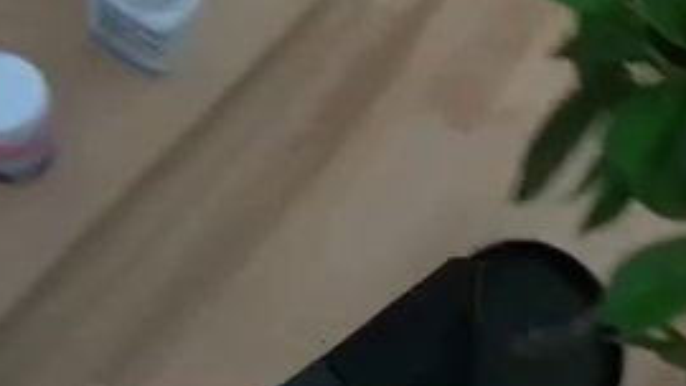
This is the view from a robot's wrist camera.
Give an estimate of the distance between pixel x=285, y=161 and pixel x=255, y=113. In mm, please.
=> 38 millimeters
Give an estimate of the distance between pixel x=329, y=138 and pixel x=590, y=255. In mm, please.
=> 208 millimeters
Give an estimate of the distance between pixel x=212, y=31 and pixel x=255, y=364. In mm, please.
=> 200 millimeters
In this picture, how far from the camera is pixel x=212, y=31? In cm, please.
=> 52.0 centimeters
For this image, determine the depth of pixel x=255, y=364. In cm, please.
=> 51.2 centimeters
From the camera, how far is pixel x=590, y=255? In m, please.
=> 0.590 meters
